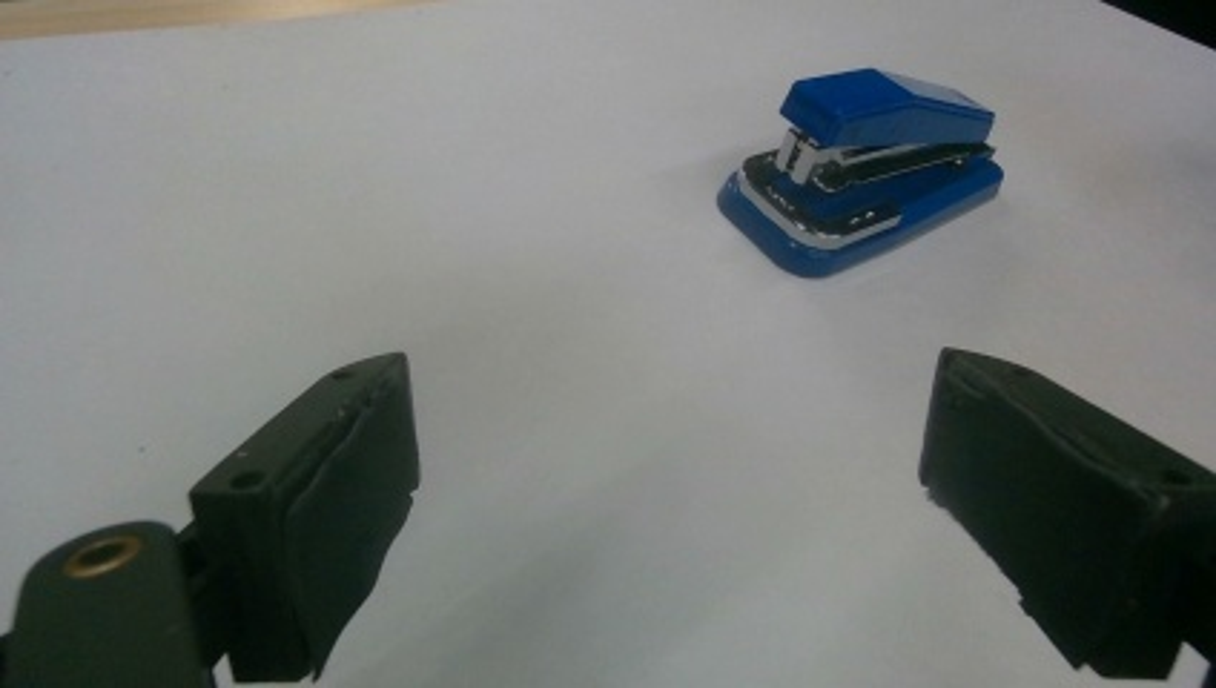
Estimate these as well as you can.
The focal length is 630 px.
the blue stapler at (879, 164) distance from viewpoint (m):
0.237
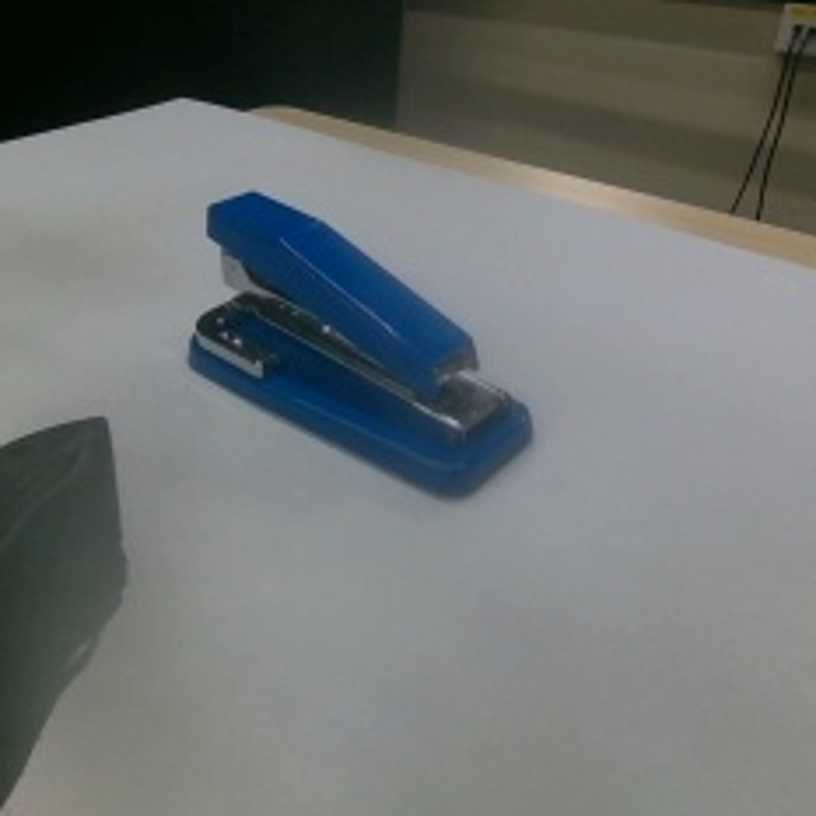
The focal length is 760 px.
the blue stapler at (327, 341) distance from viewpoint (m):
0.266
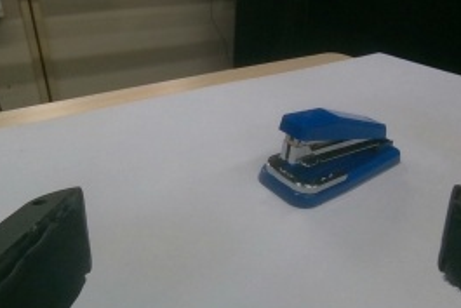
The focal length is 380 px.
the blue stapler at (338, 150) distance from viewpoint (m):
0.305
